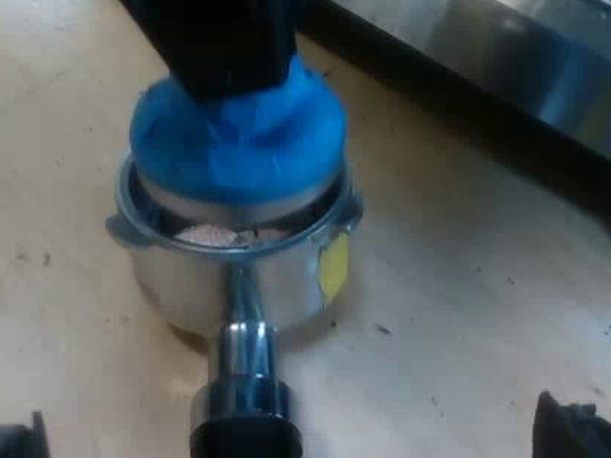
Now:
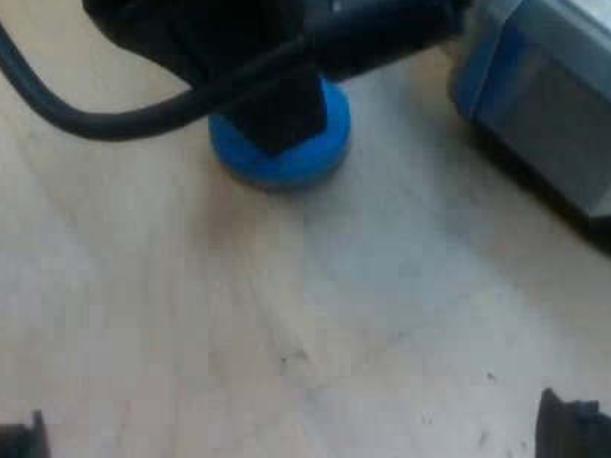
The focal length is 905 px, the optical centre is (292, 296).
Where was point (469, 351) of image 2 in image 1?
[121, 78]
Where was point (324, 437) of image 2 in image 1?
out of view
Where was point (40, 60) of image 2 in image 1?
out of view
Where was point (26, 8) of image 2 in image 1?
out of view
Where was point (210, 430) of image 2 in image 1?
out of view
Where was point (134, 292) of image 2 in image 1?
out of view
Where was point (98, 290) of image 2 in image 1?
out of view
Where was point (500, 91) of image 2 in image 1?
out of view
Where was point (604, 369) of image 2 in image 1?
hidden
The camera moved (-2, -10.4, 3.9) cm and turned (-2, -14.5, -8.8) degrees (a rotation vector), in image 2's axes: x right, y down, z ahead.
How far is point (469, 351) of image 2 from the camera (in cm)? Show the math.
Same point in image 1: (121, 78)
Lens distortion: small
Without the rotation = (121, 78) rotated by (2, 14.5, 8.8) degrees = (388, 41)
Disparity in y = 41 − 351 = -310 px
Pixels from centre = 41 − 296 = -255 px
Depth = (focal length × move down − pixels from centre × move ahead) / disparity = (905 × (-10.4) − (-255) × 3.9) / (-310) = (-9412 − (-994.5)) / (-310) = -8417.5 / (-310) = 27.2 cm
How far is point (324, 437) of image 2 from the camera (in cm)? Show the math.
Same point in image 1: out of view, so can't triangulate
Estimated depth ≈ 25.9 cm
